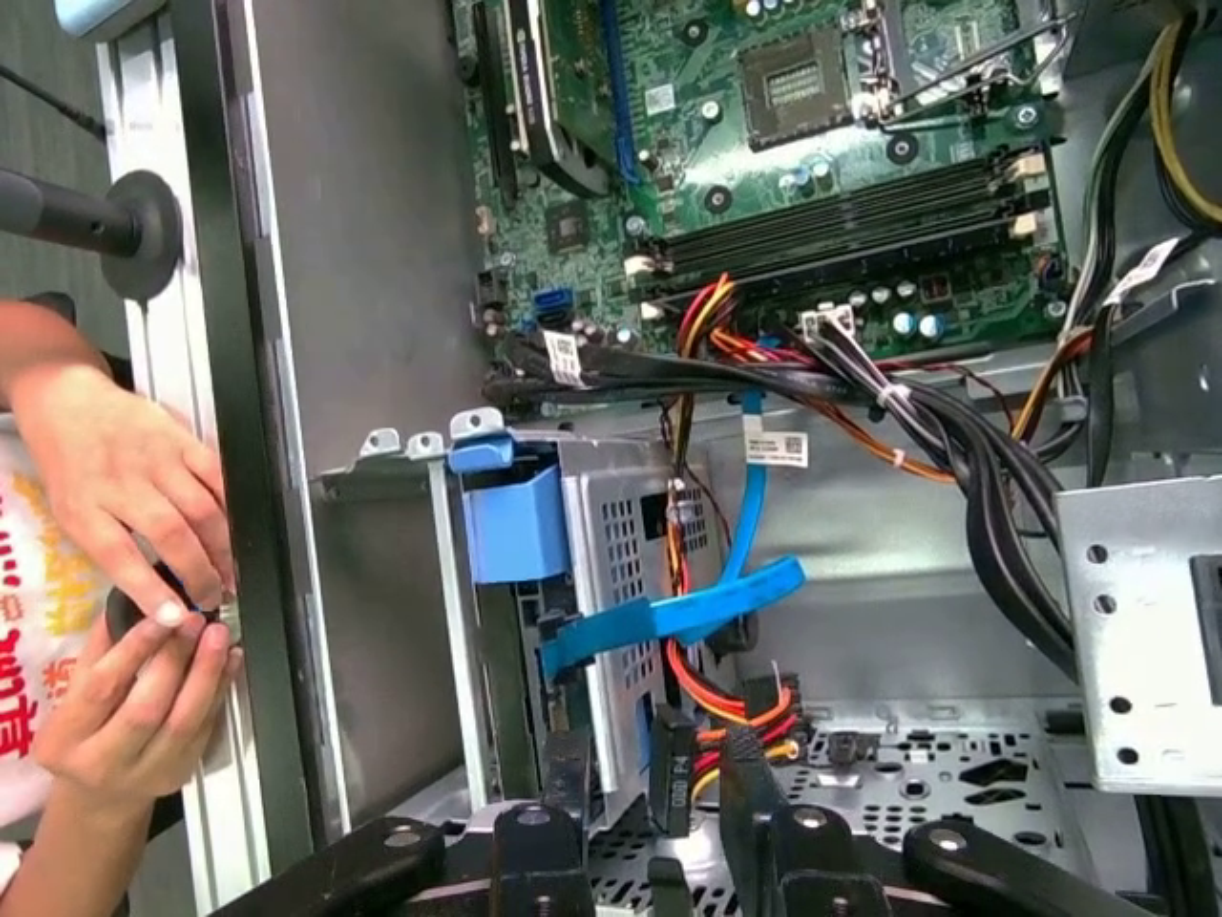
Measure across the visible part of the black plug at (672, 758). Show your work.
Real size ≈ 2.6 cm
Edge pixels: (668, 837), (676, 710)
Apparent size = √((676 - 668)² + (837 - 710)²) = 127 px
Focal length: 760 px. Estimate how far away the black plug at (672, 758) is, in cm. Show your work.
Depth = focal length · real size / apparent size = 760 · 2.6 / 127 = 15.6 cm
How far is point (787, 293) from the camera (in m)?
0.30
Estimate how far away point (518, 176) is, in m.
0.36
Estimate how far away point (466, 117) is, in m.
0.37
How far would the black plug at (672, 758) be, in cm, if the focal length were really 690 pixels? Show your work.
Depth = focal length · real size / apparent size = 690 · 2.6 / 127 = 14.1 cm
